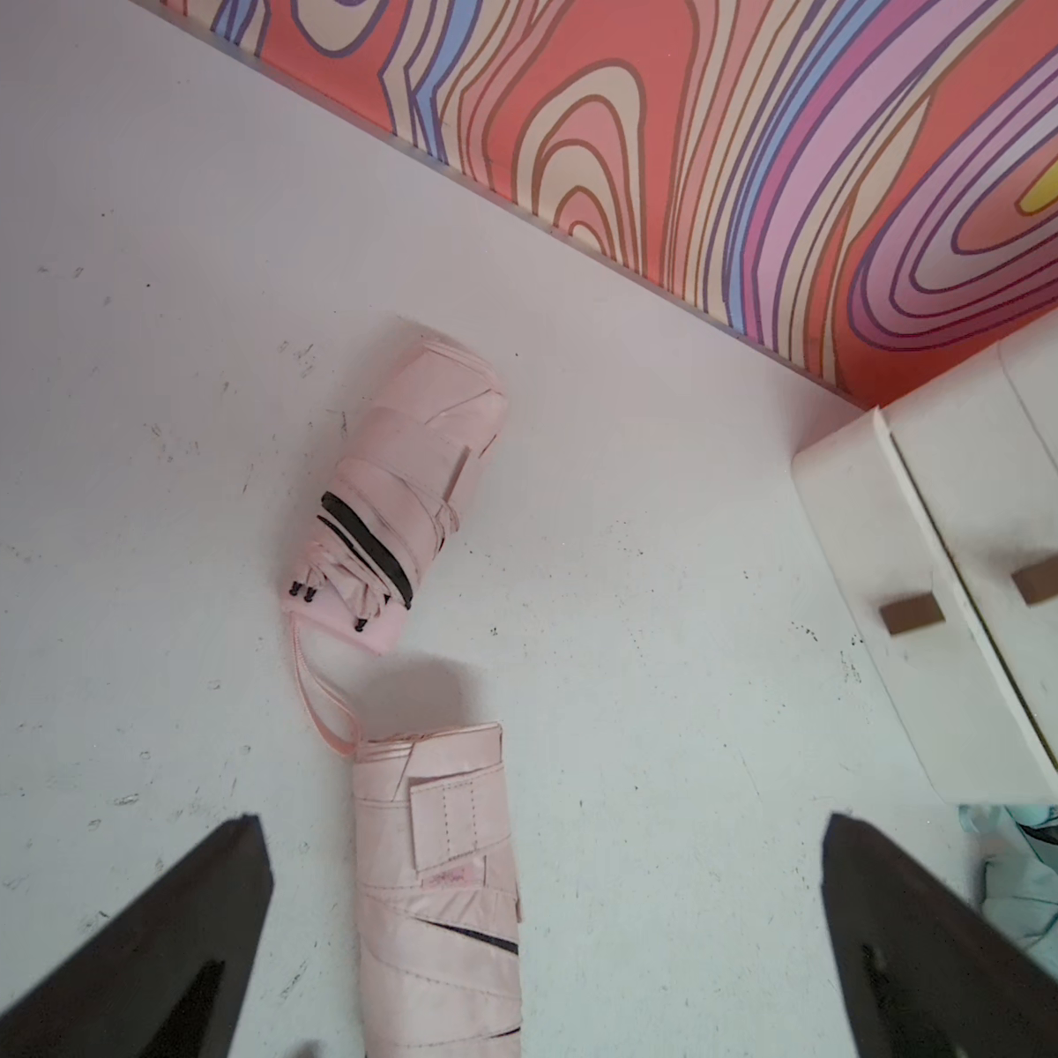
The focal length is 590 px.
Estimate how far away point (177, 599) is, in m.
0.26
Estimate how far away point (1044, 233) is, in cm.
44.5
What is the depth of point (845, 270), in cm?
48.8
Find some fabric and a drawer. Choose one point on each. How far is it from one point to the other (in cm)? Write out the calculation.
Fabric: at (434, 828), depth ~ 23.2 cm
Drawer: at (980, 751), depth ~ 40.4 cm
Gap in the image plane ~ 34.4 cm
Depth gap = 40.4 - 23.2 = 17.2 cm
Straight-line distance = sqrt(gap in the image plane**2 + depth gap**2) = sqrt(34.4**2 + 17.2**2) = 38.5 cm
